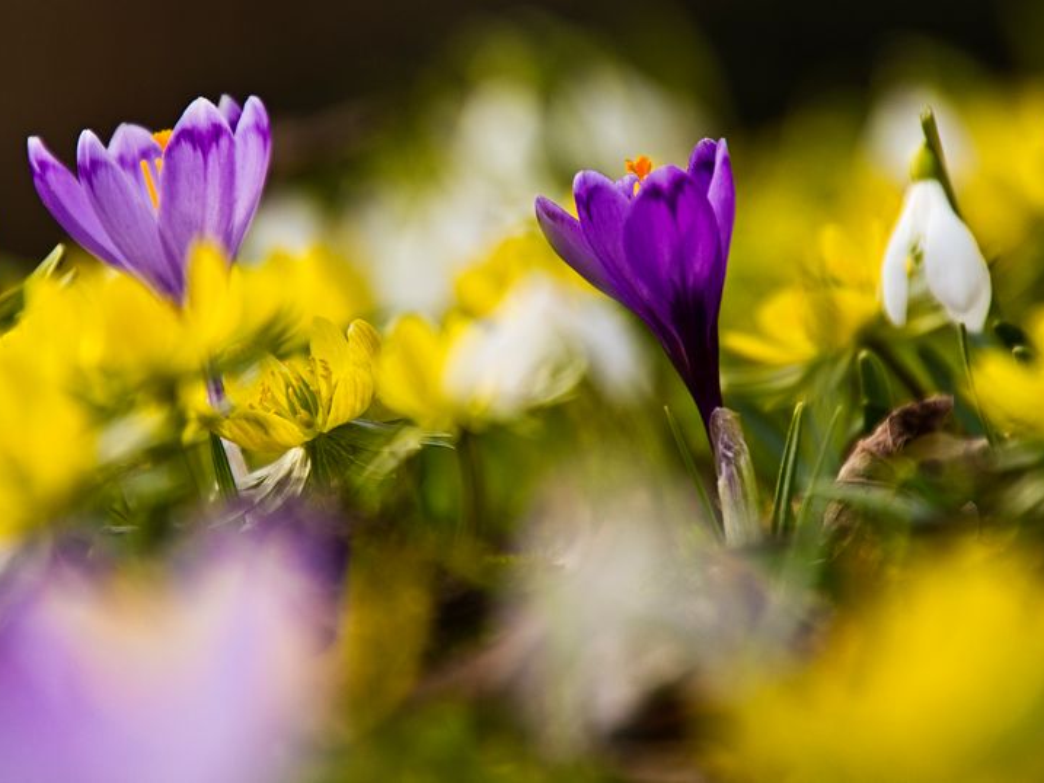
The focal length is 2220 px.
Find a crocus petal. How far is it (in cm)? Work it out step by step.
Location: (682, 277)
Edges: (661, 169), (708, 419)
Size in the image = sqrt((708 - 661)^2 + (419 - 169)^2) = 254 px
True size ≈ 3.8 cm
Depth = focal length * true size / size in the image = 2220 * 3.8 / 254 = 33.2 cm
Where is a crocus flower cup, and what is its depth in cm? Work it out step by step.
Location: (658, 253)
Edges: (629, 163), (720, 405)
Size in the image = sqrt((720 - 629)^2 + (405 - 163)^2) = 259 px
True size ≈ 3.8 cm
Depth = focal length * true size / size in the image = 2220 * 3.8 / 259 = 32.6 cm
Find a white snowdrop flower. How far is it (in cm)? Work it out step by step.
Location: (935, 252)
Edges: (916, 154), (969, 329)
Size in the image = sqrt((969 - 916)^2 + (329 - 154)^2) = 183 px
True size ≈ 2.9 cm
Depth = focal length * true size / size in the image = 2220 * 2.9 / 183 = 35.2 cm
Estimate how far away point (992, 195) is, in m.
0.443
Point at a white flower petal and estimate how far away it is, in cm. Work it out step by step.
Location: (902, 252)
Edges: (888, 318), (918, 182)
Size in the image = sqrt((918 - 888)^2 + (318 - 182)^2) = 139 px
True size ≈ 2.2 cm
Depth = focal length * true size / size in the image = 2220 * 2.2 / 139 = 35.1 cm
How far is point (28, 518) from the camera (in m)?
0.286
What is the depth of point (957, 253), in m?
0.344
